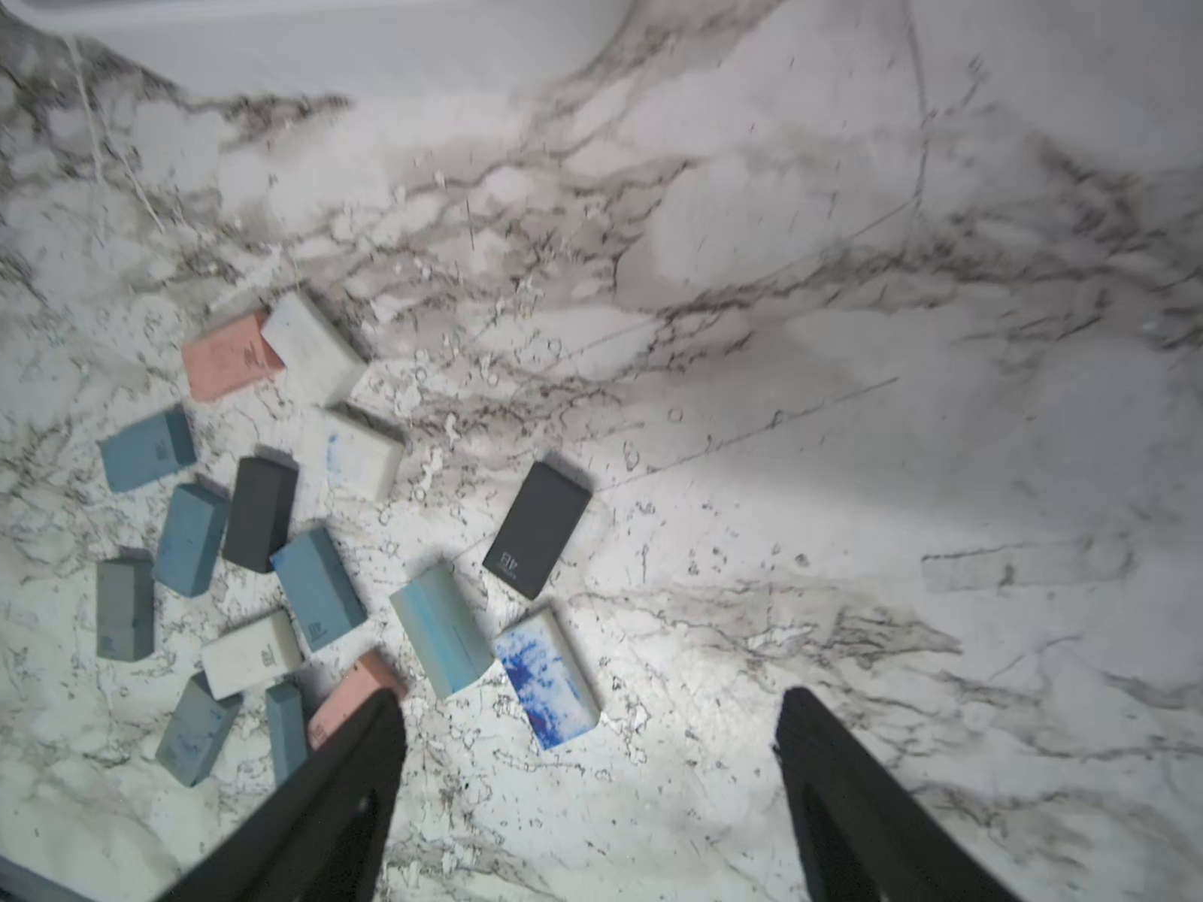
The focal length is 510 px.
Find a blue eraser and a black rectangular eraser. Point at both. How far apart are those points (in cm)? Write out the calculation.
Blue eraser: at (149, 449), depth: about 24.0 cm
Black rectangular eraser: at (550, 502), depth: about 19.6 cm
Offset in the image plane: about 19.4 cm
Depth offset = 24.0 - 19.6 = 4.4 cm
Total distance = sqrt(offset in the image plane^2 + depth offset^2) = sqrt(19.4^2 + 4.4^2) = 19.9 cm
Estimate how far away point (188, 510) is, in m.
0.235
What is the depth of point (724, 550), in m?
0.189
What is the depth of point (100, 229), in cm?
25.8
